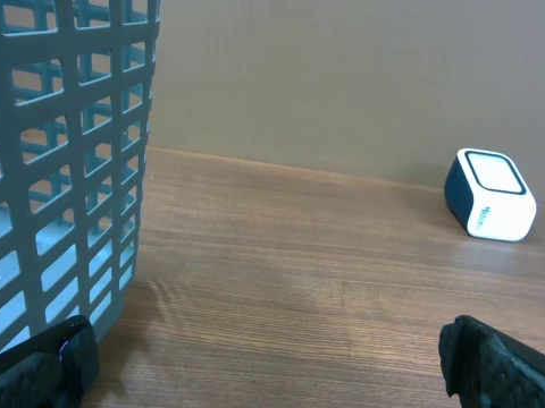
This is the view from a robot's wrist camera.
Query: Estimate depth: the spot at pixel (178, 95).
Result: 22.7 inches.
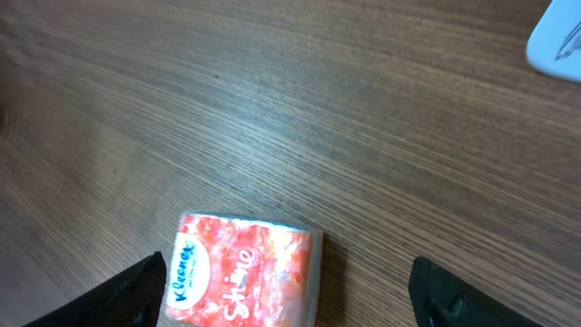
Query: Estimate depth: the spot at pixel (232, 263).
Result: 5.4 inches.
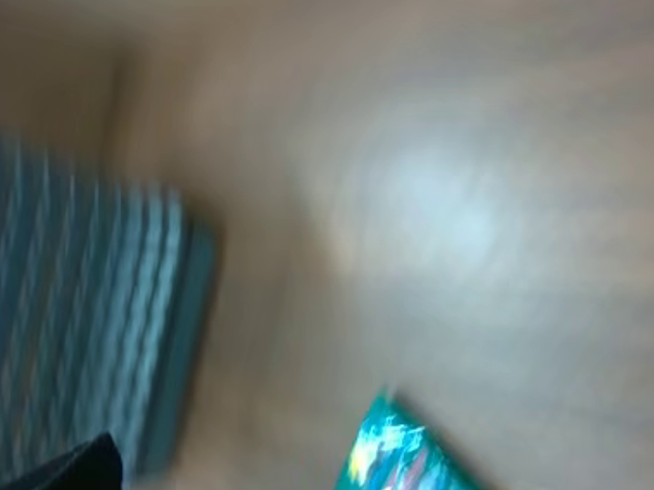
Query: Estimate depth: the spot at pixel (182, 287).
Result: 24.9 inches.
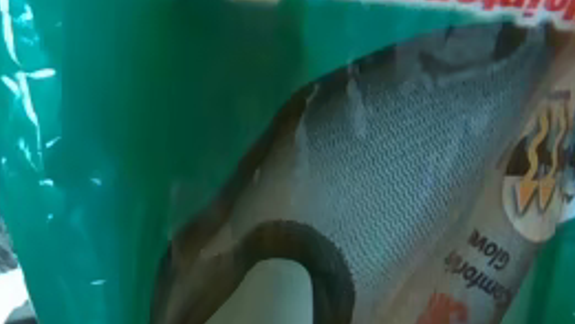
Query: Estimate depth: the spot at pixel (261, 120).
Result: 3.9 inches.
